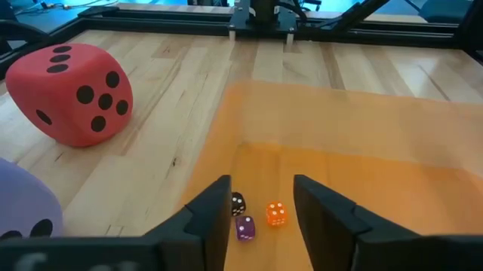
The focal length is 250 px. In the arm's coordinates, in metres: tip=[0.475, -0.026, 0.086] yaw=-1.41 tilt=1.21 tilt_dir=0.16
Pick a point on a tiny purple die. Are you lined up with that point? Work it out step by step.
Tiny purple die: pixel (244, 221)
Where the gripper would land if it went straight down: (258, 265)
Error right in the picture ≈ -0.010 m
Error up in the picture ≈ 0.027 m
Picture right, in the arm's axes = (cos(yaw), sin(yaw)) = (cos(-1.41), sin(-1.41)) = (0.160, -0.987)
Picture up, in the arm's axes = (-sin(yaw), cos(yaw)) = (0.987, 0.160)
Move = error right * picture right + error up * picture up = -0.010 * (0.160, -0.987) + 0.027 * (0.987, 0.160) = (0.025, 0.014) m
New position = tip + move = (0.475, -0.026) + (0.025, 0.014) = (0.500, -0.012) m
Distance to move = sqrt(0.025^2 + 0.014^2) = 0.029 m
Lined up (within 0.02 m)? 0.029 >= 0.02, so no
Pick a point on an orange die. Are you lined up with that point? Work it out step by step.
Orange die: pixel (275, 208)
Where the gripper would land if it went straight down: (258, 265)
Error right in the picture ≈ 0.015 m
Error up in the picture ≈ 0.040 m
Picture right, in the arm's axes = (cos(yaw), sin(yaw)) = (cos(-1.41), sin(-1.41)) = (0.160, -0.987)
Picture up, in the arm's axes = (-sin(yaw), cos(yaw)) = (0.987, 0.160)
Move = error right * picture right + error up * picture up = 0.015 * (0.160, -0.987) + 0.040 * (0.987, 0.160) = (0.042, -0.008) m
New position = tip + move = (0.475, -0.026) + (0.042, -0.008) = (0.517, -0.034) m
Distance to move = sqrt(0.042^2 + (-0.008)^2) = 0.043 m
Lined up (within 0.02 m)? 0.043 >= 0.02, so no
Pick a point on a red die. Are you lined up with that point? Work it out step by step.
Red die: pixel (69, 86)
Where the gripper would land if it went straight down: (258, 265)
Error right in the picture ≈ -0.158 m
Error up in the picture ≈ 0.116 m
Picture right, in the arm's axes = (cos(yaw), sin(yaw)) = (cos(-1.41), sin(-1.41)) = (0.160, -0.987)
Picture up, in the arm's axes = (-sin(yaw), cos(yaw)) = (0.987, 0.160)
Move = error right * picture right + error up * picture up = -0.158 * (0.160, -0.987) + 0.116 * (0.987, 0.160) = (0.089, 0.175) m
New position = tip + move = (0.475, -0.026) + (0.089, 0.175) = (0.564, 0.149) m
Distance to move = sqrt(0.089^2 + 0.175^2) = 0.196 m
Lined up (within 0.02 m)? 0.196 >= 0.02, so no
